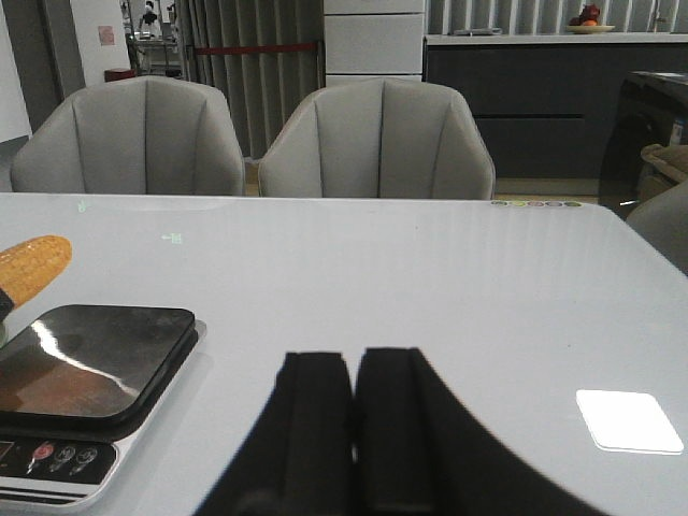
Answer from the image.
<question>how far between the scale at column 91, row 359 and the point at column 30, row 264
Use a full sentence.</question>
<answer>The distance separating the scale at column 91, row 359 and the point at column 30, row 264 is roughly 8.5cm.</answer>
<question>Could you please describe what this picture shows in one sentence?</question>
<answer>A dark gripper reaches over a white table with a black-topped appliance and a rounded orange object at the left, a small white square at the right, and grey chairs and kitchen-style cabinets behind.</answer>
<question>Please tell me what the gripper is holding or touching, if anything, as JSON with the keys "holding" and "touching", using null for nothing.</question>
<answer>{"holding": null, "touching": null}</answer>
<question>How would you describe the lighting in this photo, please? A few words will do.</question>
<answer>Bright, even indoor lighting.</answer>
